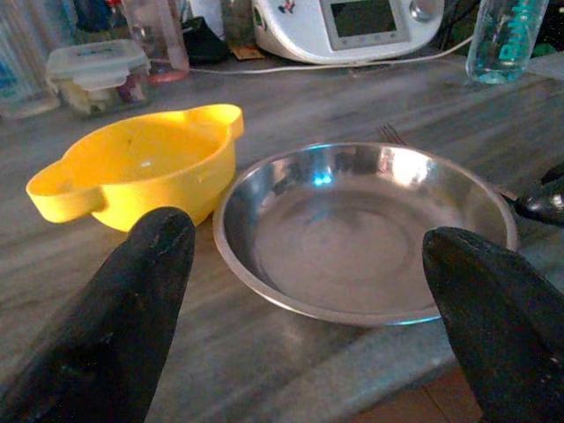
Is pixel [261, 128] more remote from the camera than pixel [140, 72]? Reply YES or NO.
NO.
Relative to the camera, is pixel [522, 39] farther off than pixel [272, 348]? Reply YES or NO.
YES.
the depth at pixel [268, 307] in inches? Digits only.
7.1
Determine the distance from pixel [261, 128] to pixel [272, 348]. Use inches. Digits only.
10.0
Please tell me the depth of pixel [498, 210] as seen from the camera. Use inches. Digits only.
7.5
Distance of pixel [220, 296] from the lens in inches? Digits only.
7.5
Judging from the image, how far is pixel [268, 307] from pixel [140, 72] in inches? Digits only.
14.5
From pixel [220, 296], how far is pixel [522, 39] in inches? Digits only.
17.2
